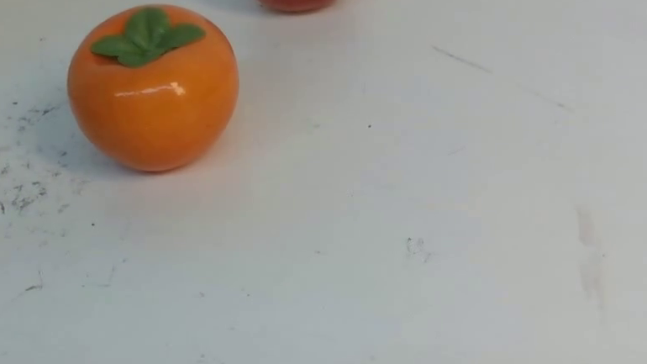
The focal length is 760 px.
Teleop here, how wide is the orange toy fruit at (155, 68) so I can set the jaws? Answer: about 8.1 cm
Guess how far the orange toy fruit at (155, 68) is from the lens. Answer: about 34.3 cm
